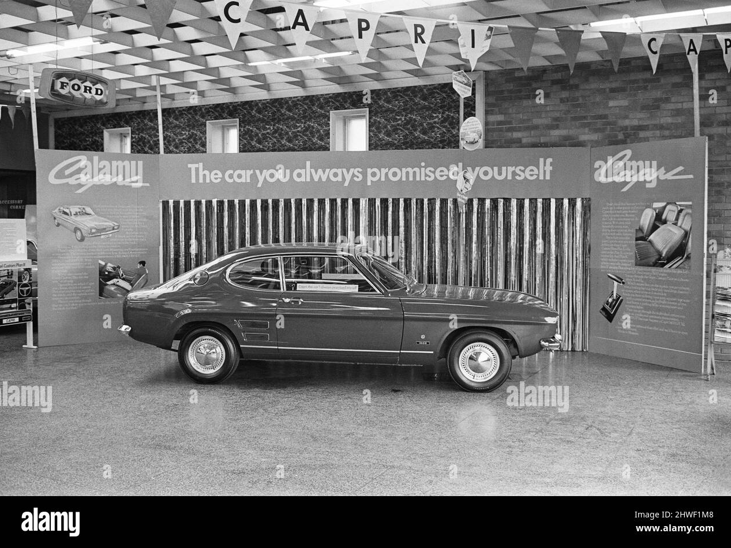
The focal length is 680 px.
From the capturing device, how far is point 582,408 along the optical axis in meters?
6.03

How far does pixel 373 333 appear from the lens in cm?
658

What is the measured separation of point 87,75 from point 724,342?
314 inches

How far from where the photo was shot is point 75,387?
6743mm

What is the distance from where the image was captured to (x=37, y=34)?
9076 millimetres

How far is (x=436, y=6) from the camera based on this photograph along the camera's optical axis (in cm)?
750

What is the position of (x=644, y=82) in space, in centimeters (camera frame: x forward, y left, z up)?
(893, -366, 251)

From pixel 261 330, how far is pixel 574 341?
4343 millimetres

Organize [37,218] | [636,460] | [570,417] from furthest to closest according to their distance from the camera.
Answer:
[37,218] → [570,417] → [636,460]

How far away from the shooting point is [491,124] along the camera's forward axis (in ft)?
32.6

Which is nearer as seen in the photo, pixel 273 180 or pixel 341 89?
pixel 273 180

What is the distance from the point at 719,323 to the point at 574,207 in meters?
2.20

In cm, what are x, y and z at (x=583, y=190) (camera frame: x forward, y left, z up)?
(874, -280, 107)

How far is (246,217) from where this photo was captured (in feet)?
32.1

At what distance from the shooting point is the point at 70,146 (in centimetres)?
1454

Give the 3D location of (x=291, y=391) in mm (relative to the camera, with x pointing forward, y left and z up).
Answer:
(6643, 726, -1151)

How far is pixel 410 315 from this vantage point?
6.55m

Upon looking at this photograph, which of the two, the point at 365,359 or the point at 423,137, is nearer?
the point at 365,359

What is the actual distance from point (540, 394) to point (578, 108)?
15.2 feet

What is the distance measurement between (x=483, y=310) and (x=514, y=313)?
0.98ft

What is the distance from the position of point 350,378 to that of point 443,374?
1047mm

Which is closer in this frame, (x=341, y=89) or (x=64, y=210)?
(x=64, y=210)

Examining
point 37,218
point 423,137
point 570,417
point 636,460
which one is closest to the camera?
point 636,460
